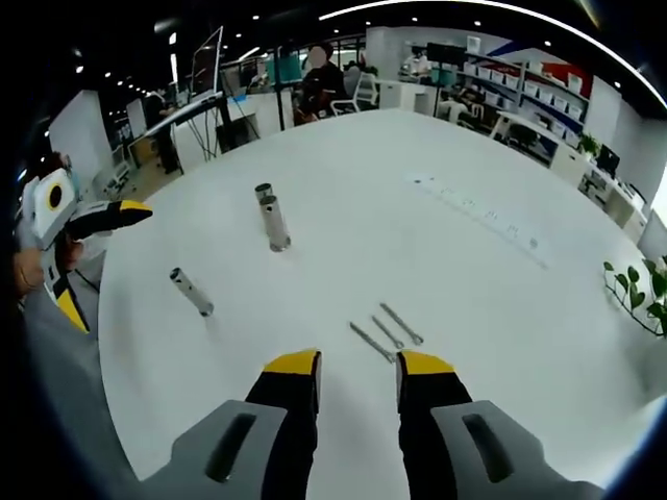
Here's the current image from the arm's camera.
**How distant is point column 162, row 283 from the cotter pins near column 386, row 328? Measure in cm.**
Going straight from the cotter pins near column 386, row 328 to point column 162, row 283 covers 28.2 cm.

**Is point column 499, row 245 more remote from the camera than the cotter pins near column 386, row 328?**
Yep

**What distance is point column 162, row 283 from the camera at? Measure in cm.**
The camera is separated from point column 162, row 283 by 21.3 cm.

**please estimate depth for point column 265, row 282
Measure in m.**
The distance from the camera to point column 265, row 282 is 0.219 m.

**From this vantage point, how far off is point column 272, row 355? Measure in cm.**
Along the camera's viewing axis, point column 272, row 355 is 16.7 cm out.

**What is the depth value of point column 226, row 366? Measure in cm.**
Point column 226, row 366 appears at a camera distance of 15.7 cm.

